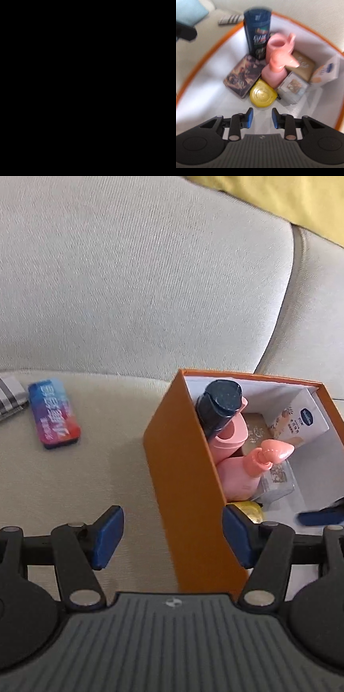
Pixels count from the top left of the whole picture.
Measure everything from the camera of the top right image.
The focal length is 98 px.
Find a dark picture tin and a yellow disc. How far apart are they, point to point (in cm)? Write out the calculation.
Dark picture tin: pixel (245, 75), depth: about 22.3 cm
Yellow disc: pixel (262, 95), depth: about 21.3 cm
Difference across the image: about 6.3 cm
Depth difference = 22.3 - 21.3 = 1.0 cm
Straight-line distance = sqrt(difference across the image^2 + depth difference^2) = sqrt(6.3^2 + 1.0^2) = 6.4 cm
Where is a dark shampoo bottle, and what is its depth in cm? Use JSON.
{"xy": [258, 34], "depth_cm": 16.8}
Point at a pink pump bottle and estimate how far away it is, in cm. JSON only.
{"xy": [275, 71], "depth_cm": 18.4}
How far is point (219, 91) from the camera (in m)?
0.222
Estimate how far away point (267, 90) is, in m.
0.216
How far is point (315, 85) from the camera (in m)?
0.190
